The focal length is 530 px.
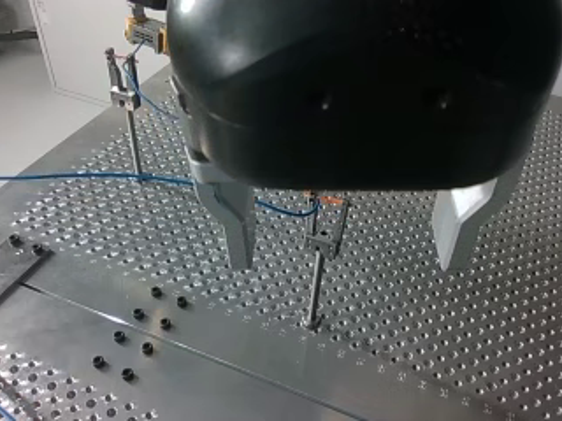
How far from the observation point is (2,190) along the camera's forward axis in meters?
0.658

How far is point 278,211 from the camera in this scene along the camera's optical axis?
633mm

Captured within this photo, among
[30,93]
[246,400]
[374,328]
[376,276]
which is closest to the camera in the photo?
[246,400]

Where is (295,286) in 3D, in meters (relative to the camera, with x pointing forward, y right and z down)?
(0.568, 0.016, 0.082)

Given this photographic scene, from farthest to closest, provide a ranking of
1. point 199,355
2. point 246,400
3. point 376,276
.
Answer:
point 376,276, point 199,355, point 246,400

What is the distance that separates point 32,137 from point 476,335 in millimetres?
1754

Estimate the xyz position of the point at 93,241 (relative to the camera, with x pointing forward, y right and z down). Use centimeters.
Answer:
(60.3, -20.7, 3.4)

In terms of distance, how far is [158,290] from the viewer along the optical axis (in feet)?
1.814

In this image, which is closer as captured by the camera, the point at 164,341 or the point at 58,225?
the point at 164,341

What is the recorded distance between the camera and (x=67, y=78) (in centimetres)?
203.6

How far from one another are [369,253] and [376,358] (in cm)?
14.1

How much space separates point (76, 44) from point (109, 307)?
1.626 metres

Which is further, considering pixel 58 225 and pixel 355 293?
pixel 58 225

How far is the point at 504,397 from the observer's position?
0.480m

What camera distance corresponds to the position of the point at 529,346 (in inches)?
20.63

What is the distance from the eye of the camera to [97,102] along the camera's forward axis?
2.055 meters

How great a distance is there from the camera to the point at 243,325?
0.527 metres

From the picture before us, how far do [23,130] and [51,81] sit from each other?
277mm

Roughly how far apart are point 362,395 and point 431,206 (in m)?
0.293

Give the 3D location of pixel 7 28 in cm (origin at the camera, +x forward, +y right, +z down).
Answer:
(228.4, -112.2, -74.7)

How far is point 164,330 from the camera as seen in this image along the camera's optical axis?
0.518 m

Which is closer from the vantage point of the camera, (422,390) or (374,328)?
(422,390)

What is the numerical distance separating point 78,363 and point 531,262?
0.497 meters
